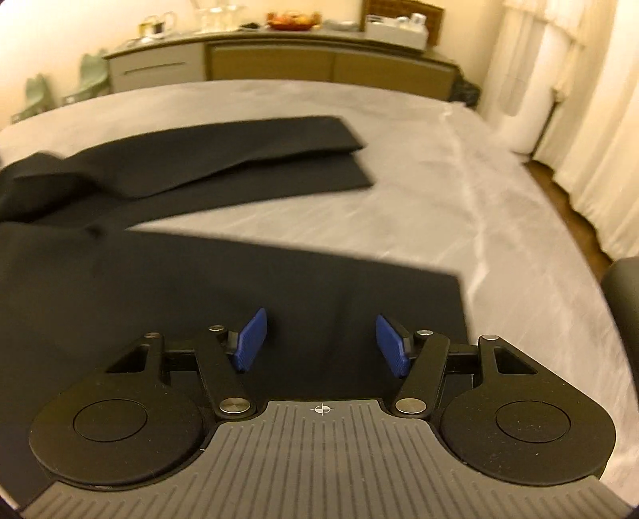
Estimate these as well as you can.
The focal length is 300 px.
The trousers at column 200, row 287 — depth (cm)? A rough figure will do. 15cm
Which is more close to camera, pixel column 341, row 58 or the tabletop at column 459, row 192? the tabletop at column 459, row 192
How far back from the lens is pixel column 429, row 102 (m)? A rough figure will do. 0.45m
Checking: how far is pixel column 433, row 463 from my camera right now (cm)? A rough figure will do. 4cm
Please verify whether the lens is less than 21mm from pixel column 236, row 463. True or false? false
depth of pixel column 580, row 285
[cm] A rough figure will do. 21cm
